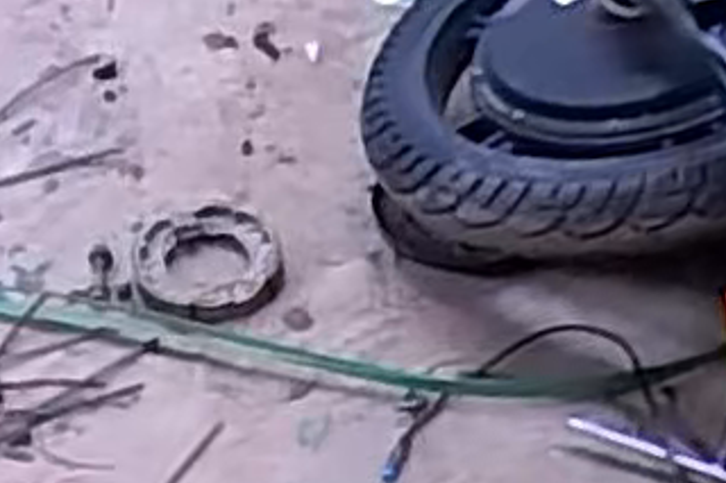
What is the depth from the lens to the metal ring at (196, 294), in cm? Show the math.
Edges: (130, 263), (284, 263)
Physical size across the line of sight ≈ 11.0 cm
Apparent size = 284 − 130 = 154 px
Focal length ≈ 1550 px
Distance = focal length × physical size / apparent size = 1550 × 11.0 / 154 = 110.7 cm
